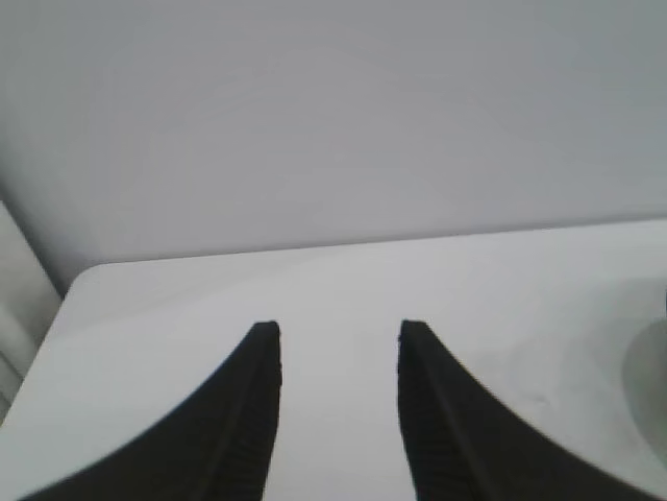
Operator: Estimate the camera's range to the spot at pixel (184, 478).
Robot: 2.5in
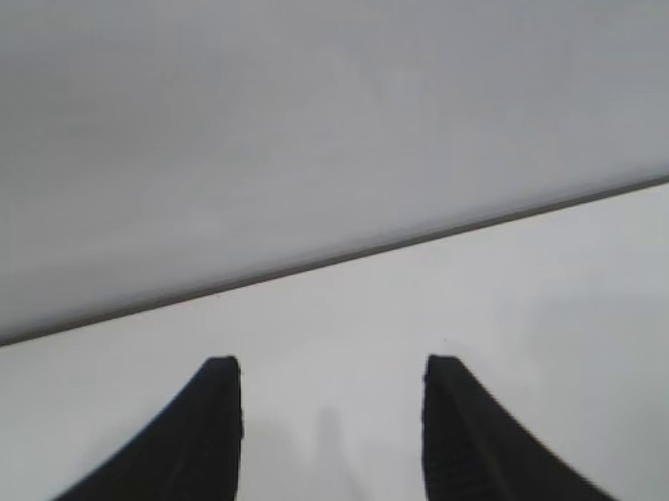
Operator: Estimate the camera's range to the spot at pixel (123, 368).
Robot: 11.2in
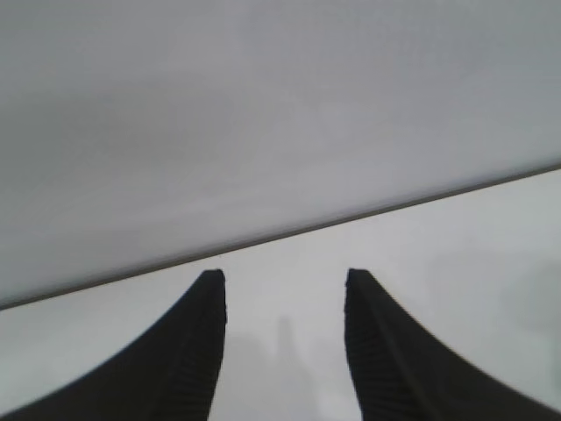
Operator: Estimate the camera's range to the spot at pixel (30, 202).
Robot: 8.8in
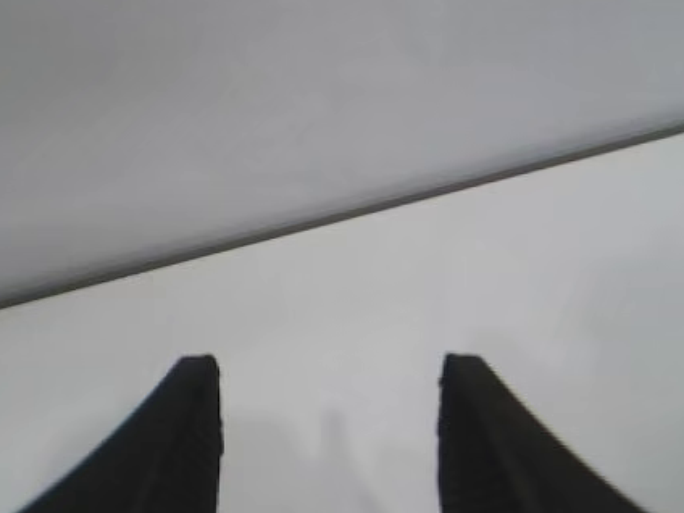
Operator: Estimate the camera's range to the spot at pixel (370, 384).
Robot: 11.2in
